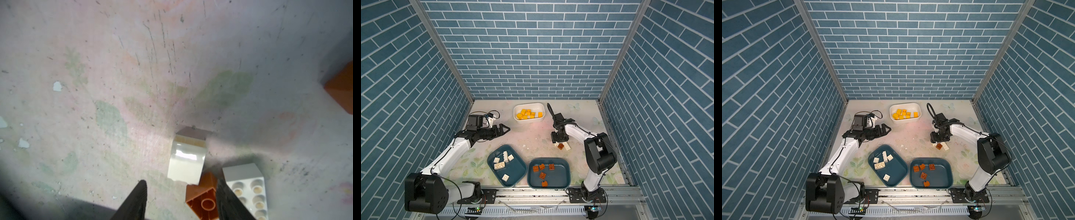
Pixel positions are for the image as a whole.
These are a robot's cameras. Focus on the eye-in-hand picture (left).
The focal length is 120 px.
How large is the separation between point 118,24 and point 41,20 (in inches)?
2.88

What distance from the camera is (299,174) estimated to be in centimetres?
12.3

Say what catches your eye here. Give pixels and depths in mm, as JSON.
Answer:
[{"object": "orange brick", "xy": [202, 198], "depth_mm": 116}, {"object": "small white brick", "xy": [186, 164], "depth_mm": 116}, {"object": "long white brick", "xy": [248, 188], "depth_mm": 111}]

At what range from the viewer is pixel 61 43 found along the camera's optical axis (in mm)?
117

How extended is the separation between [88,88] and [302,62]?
0.629ft

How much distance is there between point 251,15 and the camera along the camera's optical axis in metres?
0.095

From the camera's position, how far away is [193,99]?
116 mm

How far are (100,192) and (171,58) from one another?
177 mm

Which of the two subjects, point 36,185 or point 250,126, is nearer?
point 250,126

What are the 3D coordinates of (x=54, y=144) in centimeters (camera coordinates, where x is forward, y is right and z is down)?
(14.9, -15.0, 3.4)

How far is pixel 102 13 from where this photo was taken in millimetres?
106

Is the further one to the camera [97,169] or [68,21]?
[97,169]

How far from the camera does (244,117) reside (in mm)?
115

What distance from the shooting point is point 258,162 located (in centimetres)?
12.5

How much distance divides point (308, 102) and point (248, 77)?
55 mm

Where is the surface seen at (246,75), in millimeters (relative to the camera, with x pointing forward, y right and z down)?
(106, 57, -32)

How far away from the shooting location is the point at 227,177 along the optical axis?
4.65 inches
